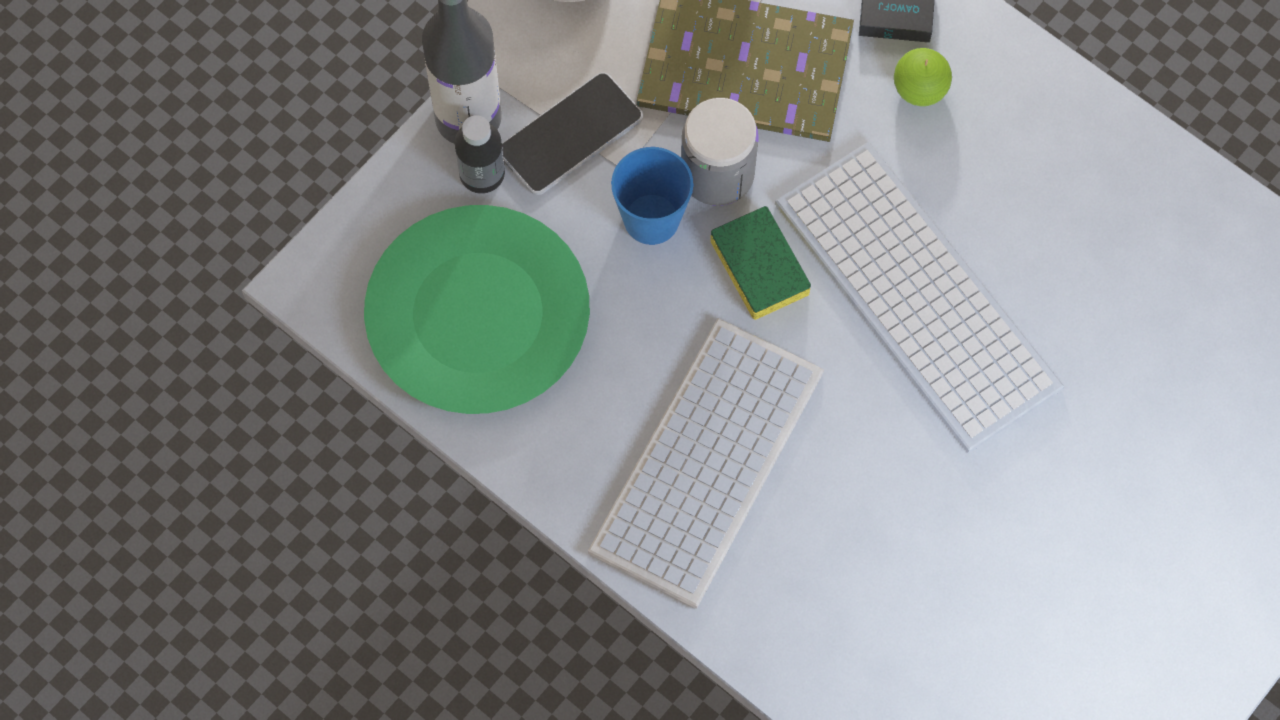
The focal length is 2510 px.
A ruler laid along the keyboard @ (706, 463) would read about 0.30 meters.
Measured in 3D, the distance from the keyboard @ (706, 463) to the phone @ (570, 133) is 0.42 meters.
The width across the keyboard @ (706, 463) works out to 0.13 meters.
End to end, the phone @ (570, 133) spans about 0.16 meters.
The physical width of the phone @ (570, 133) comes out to 0.08 meters.
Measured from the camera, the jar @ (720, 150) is 2.71 meters away.
